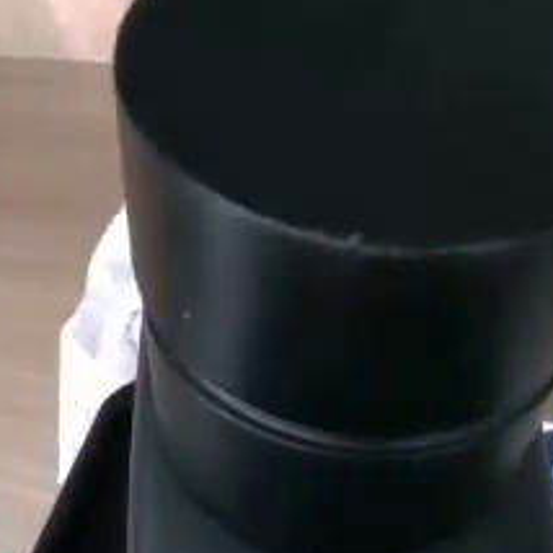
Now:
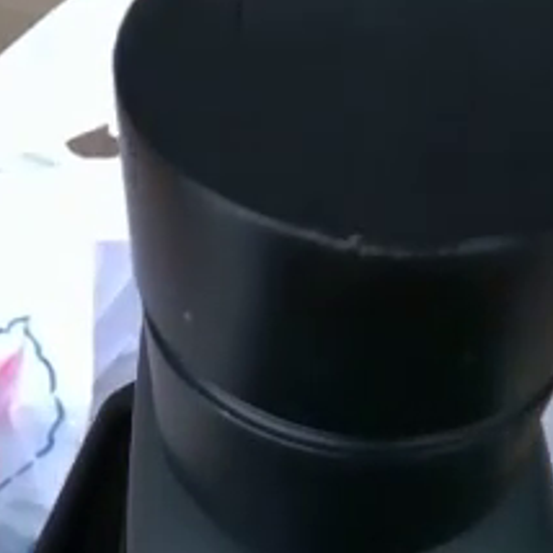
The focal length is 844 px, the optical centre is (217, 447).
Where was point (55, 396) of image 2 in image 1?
hidden
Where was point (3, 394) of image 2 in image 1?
hidden
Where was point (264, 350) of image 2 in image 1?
on the gripper
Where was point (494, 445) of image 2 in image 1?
on the gripper
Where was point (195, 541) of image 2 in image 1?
on the gripper
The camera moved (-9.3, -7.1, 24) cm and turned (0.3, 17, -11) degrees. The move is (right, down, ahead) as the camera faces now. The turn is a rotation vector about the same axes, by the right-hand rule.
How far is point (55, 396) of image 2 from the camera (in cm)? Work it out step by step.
Match in image 1: hidden, so can't triangulate
Depth ≈ 28.0 cm
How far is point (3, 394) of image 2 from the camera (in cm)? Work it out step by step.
Match in image 1: hidden, so can't triangulate
Depth ≈ 28.1 cm
